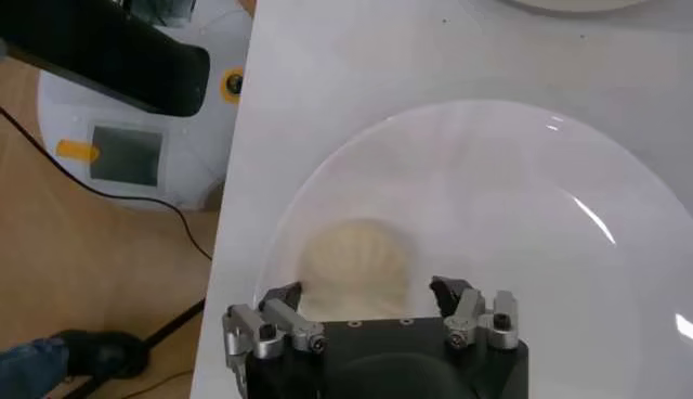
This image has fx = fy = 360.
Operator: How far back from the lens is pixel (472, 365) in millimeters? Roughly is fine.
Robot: 137
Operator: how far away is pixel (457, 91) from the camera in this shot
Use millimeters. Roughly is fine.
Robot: 284
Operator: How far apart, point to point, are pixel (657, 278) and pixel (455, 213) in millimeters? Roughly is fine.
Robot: 152
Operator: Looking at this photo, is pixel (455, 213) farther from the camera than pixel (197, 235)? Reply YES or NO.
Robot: NO
